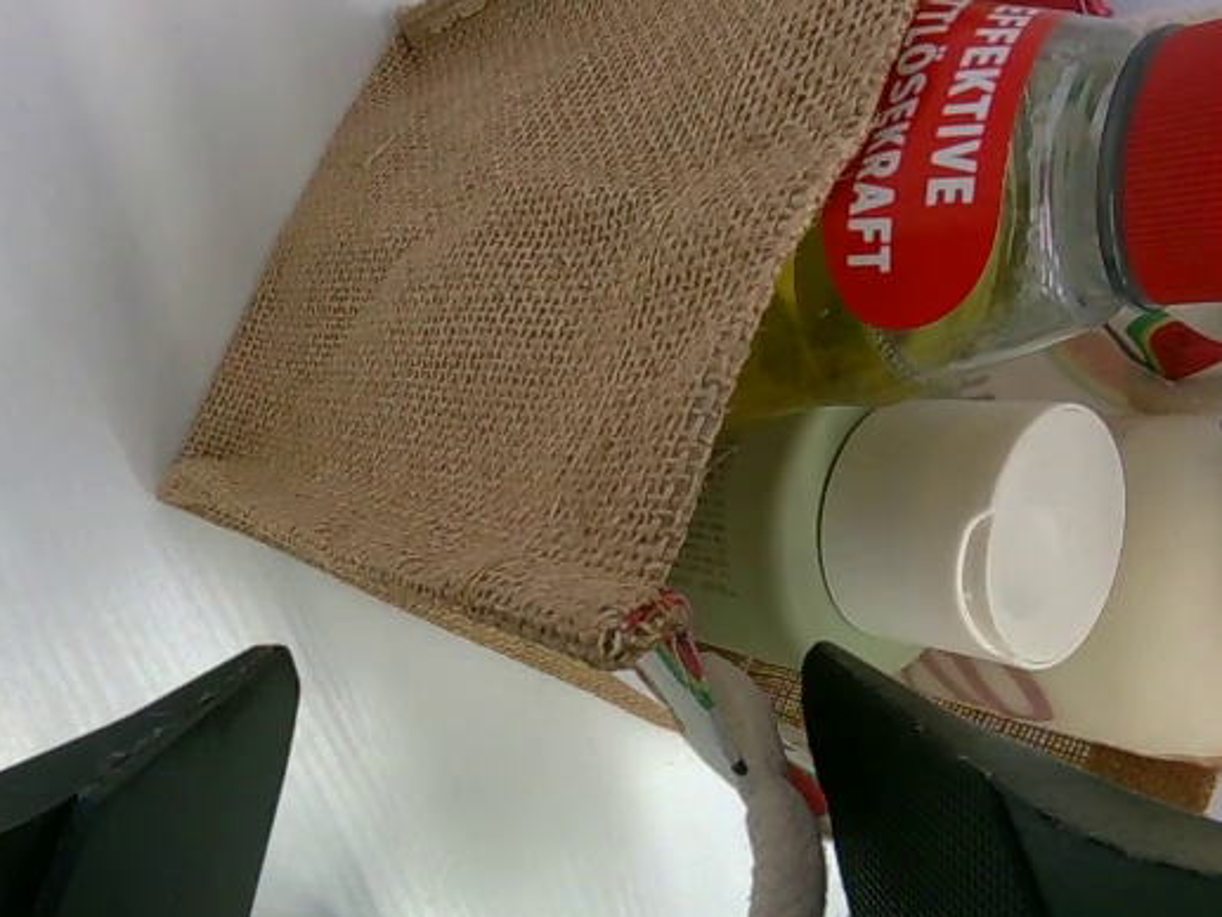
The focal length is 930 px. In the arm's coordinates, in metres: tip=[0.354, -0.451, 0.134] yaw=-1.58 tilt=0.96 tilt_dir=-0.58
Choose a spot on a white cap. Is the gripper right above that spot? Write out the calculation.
White cap: pixel (972, 514)
Spot straight below the gripper: (540, 668)
Gap right in the picture ≈ 0.060 m
Gap up in the picture ≈ 0.025 m
Picture right, in the arm's axes = (cos(yaw), sin(yaw)) = (cos(-1.58), sin(-1.58)) = (-0.009, -1.000)
Picture up, in the arm's axes = (-sin(yaw), cos(yaw)) = (1.000, -0.009)
Move = gap right * picture right + gap up * picture up = 0.060 * (-0.009, -1.000) + 0.025 * (1.000, -0.009) = (0.024, -0.060) m
New position = tip + move = (0.354, -0.451) + (0.024, -0.060) = (0.378, -0.511) m
Distance to move = sqrt(0.024^2 + (-0.060)^2) = 0.065 m
Lined up (within 0.02 m)? 0.065 >= 0.02, so no
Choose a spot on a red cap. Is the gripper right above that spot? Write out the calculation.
Red cap: pixel (1201, 140)
Spot straight below the gripper: (540, 668)
Gap right in the picture ≈ 0.029 m
Gap up in the picture ≈ 0.067 m
Picture right, in the arm's axes = (cos(yaw), sin(yaw)) = (cos(-1.58), sin(-1.58)) = (-0.009, -1.000)
Picture up, in the arm's axes = (-sin(yaw), cos(yaw)) = (1.000, -0.009)
Move = gap right * picture right + gap up * picture up = 0.029 * (-0.009, -1.000) + 0.067 * (1.000, -0.009) = (0.067, -0.030) m
New position = tip + move = (0.354, -0.451) + (0.067, -0.030) = (0.421, -0.481) m
Distance to move = sqrt(0.067^2 + (-0.030)^2) = 0.073 m
Lined up (within 0.02 m)? 0.073 >= 0.02, so no
